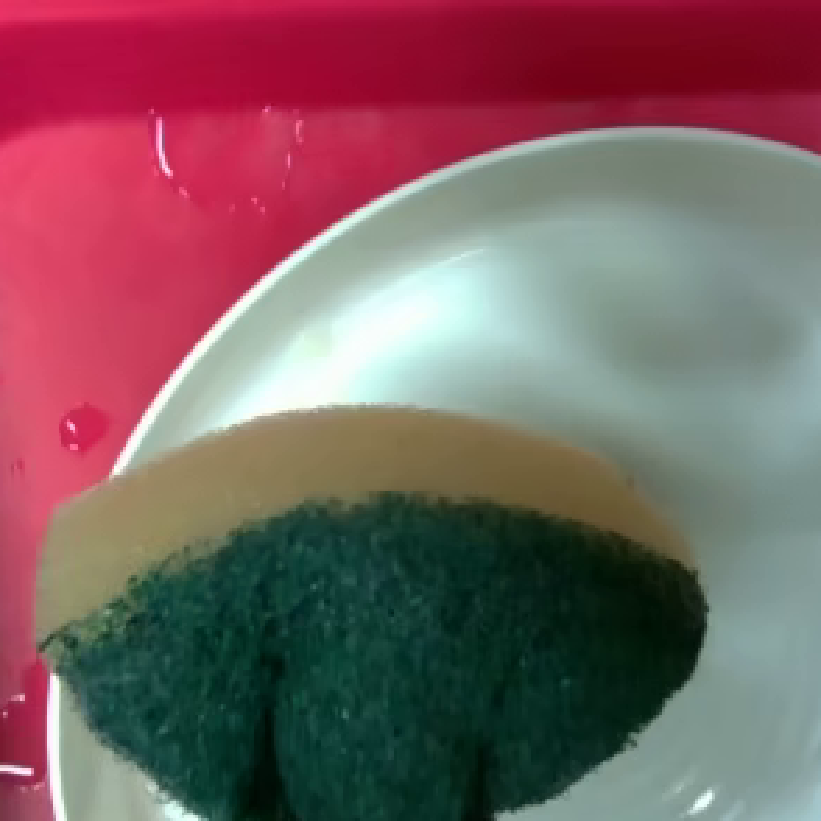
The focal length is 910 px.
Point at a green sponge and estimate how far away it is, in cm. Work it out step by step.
Pixel: (367, 671)
Edge pixels: (185, 803), (568, 521)
Apparent size = sqrt((568 - 185)**2 + (803 - 521)**2) = 476 px
Physical size ~ 3.9 cm
Distance from the camera = focal length * physical size / apparent size = 910 * 3.9 / 476 = 7.5 cm
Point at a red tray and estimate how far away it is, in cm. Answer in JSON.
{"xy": [54, 166], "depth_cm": 13.7}
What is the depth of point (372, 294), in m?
0.146
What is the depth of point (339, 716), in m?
0.072
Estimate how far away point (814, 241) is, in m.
0.152
